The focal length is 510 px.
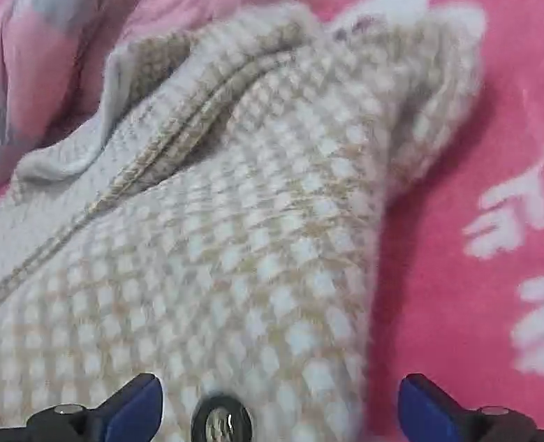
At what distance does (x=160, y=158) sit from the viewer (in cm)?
35.3

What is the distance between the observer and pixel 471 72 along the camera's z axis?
0.21 m

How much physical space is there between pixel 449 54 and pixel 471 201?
79 millimetres

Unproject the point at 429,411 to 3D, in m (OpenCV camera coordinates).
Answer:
(0.034, 0.040, 0.101)

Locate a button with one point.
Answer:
[222,431]

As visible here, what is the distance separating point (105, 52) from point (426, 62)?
58.2 centimetres

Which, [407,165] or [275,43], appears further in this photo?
[275,43]

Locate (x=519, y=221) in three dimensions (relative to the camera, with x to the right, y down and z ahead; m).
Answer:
(0.086, -0.001, 0.165)

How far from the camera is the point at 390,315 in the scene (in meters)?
0.17

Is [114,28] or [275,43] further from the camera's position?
[114,28]

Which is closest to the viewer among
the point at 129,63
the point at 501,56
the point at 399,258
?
the point at 399,258

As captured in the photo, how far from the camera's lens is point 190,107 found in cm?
34.7

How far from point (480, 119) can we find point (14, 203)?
424mm

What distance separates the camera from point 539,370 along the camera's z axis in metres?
0.12

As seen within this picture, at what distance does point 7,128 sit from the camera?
70.8 centimetres

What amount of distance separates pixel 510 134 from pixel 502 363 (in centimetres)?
10.9

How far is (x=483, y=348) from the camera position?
140 millimetres

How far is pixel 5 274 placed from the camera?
367 millimetres
